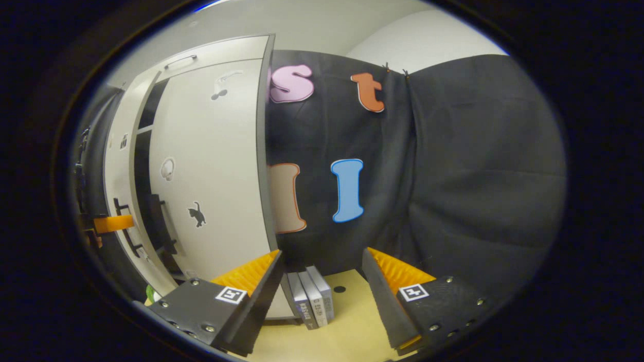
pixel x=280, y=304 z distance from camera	307 millimetres.
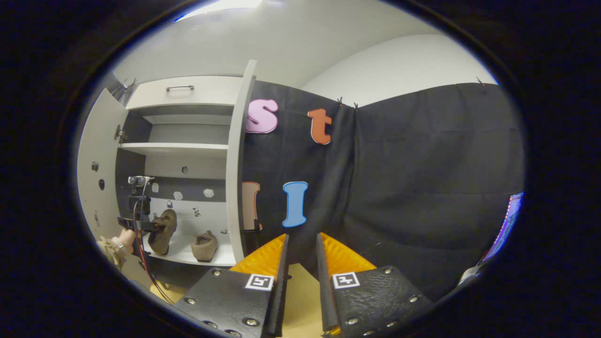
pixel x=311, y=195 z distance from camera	889 millimetres.
